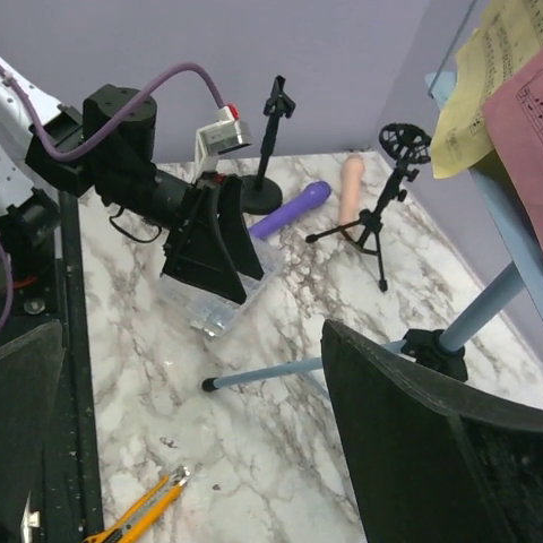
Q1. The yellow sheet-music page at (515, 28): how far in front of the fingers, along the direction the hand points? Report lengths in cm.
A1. Approximately 23.9 cm.

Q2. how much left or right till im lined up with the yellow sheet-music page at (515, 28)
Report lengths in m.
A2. 0.217 m to the right or so.

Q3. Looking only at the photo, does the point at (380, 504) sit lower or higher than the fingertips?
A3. In the photo, the point at (380, 504) appears lower than the fingertips.

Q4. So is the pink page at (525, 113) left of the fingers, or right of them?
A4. Right, I think.

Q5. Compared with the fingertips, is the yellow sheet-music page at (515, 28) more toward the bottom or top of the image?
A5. The yellow sheet-music page at (515, 28) is nearer the top of the image than the fingertips.

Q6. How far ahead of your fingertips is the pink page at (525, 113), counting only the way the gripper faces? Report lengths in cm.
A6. About 13.9 cm, forward only.

